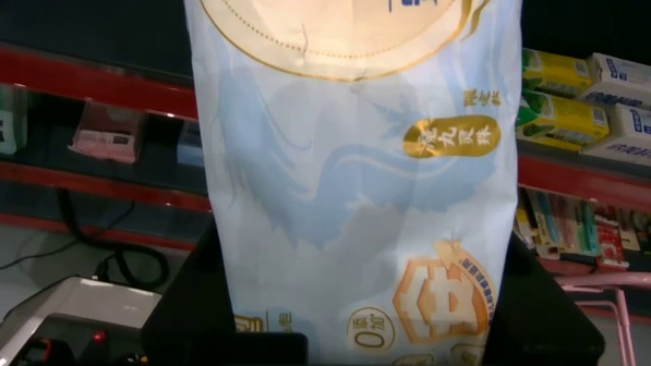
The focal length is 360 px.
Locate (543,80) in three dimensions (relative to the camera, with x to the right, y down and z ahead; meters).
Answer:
(0.241, -0.114, 0.400)

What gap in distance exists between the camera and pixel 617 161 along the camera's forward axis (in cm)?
42.5

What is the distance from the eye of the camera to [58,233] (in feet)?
3.72

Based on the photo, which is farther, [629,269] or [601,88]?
[629,269]

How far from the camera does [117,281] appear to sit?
1081 mm

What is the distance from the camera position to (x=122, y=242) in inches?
44.40

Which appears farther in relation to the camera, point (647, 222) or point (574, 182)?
point (647, 222)

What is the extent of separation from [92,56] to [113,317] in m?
0.80

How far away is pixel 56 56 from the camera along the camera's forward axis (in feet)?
1.11

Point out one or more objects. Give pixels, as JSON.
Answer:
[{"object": "raised pack", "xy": [353, 146]}]

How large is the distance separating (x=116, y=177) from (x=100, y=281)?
0.46 meters

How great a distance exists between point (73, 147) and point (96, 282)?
0.48 metres

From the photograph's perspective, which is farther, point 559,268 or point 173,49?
point 559,268

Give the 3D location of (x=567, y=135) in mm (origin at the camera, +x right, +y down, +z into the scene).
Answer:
(262, -52, 393)

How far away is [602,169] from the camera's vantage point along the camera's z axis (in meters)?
0.42

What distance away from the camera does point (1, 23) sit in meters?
0.34

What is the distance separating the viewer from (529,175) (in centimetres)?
42.2

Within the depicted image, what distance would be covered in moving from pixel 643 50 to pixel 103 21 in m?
0.62
